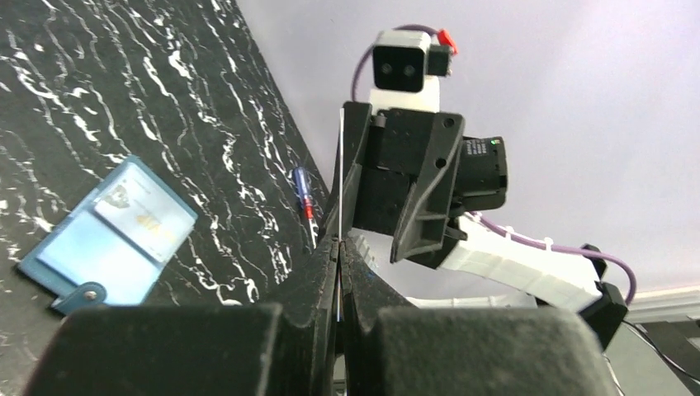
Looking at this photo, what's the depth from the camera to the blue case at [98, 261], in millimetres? 323 millimetres
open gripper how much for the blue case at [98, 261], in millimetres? 102 millimetres
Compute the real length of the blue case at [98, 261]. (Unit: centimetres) 16.0 centimetres
